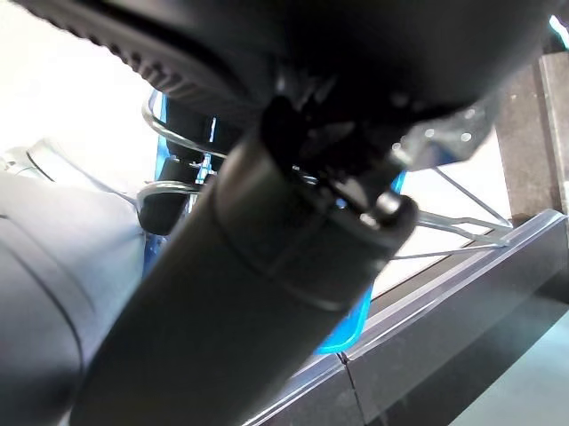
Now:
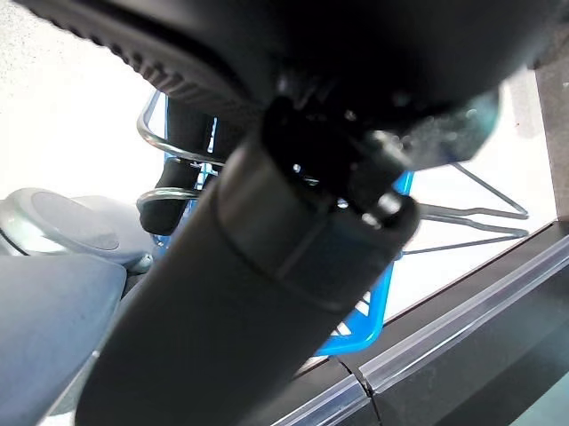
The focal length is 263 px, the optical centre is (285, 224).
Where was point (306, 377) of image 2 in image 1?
hidden
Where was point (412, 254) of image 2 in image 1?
hidden
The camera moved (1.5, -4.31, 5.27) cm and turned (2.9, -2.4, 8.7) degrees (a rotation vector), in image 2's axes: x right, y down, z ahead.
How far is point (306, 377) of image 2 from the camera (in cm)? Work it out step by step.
In image 1: hidden, so can't triangulate
Estimated depth ≈ 46.3 cm
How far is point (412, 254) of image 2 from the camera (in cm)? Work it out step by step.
In image 1: hidden, so can't triangulate
Estimated depth ≈ 52.0 cm
